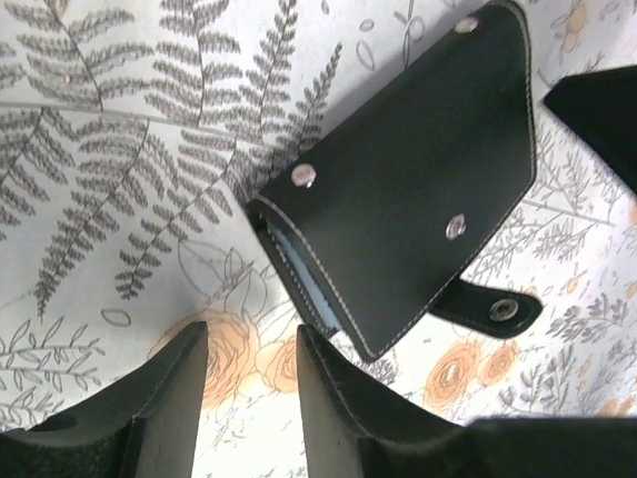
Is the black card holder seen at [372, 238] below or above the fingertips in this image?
above

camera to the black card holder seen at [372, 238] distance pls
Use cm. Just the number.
14.6

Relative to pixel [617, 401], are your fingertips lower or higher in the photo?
higher

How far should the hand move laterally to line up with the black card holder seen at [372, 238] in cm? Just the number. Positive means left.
-3.7

